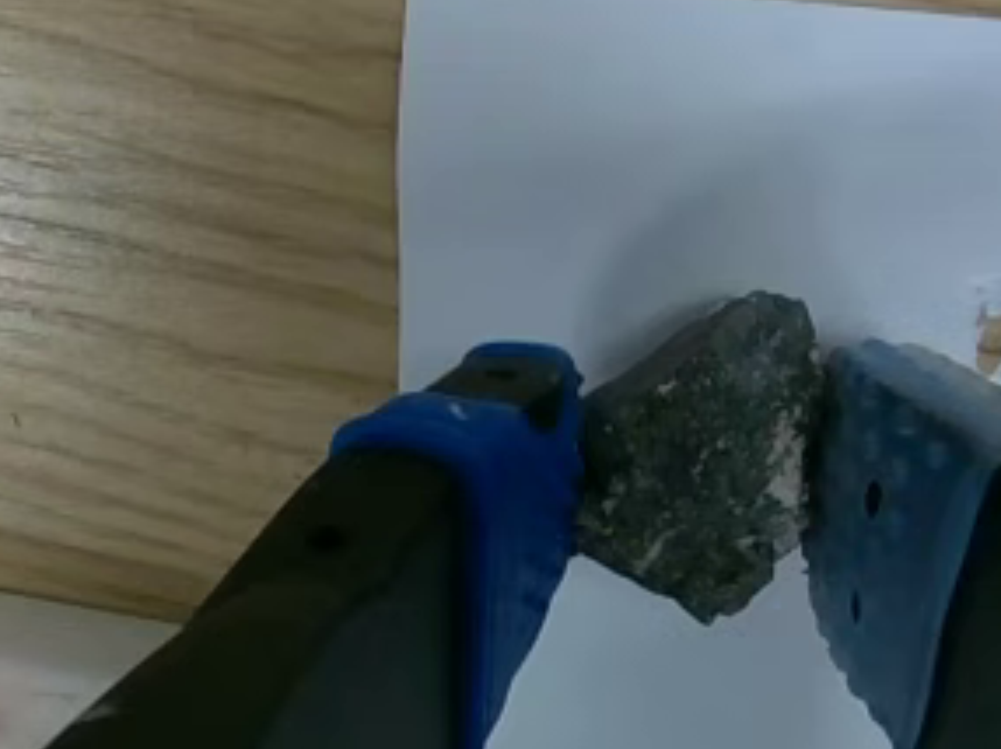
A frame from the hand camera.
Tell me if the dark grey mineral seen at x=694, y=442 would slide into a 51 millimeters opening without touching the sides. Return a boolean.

true

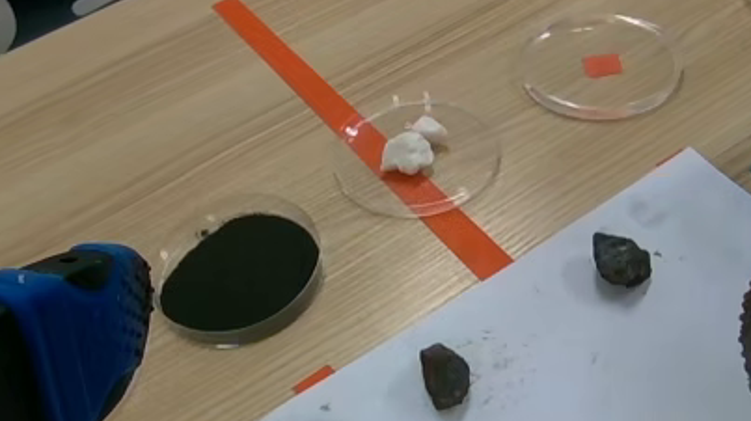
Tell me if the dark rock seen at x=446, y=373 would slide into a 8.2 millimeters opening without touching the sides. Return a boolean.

false

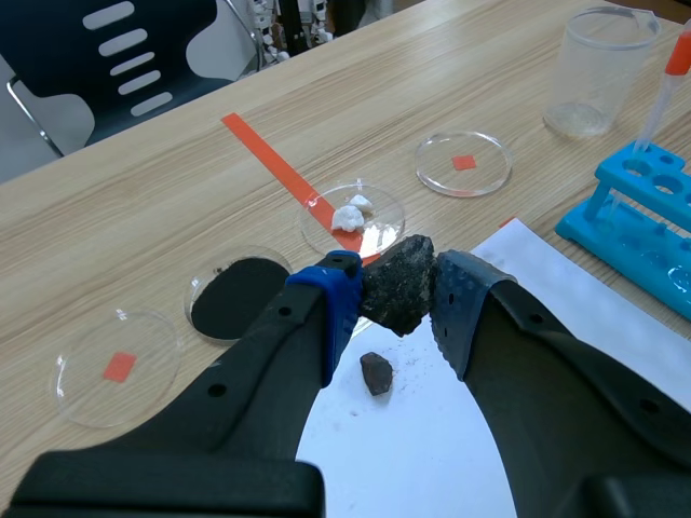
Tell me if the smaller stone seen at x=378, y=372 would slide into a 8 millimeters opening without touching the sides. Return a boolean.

false

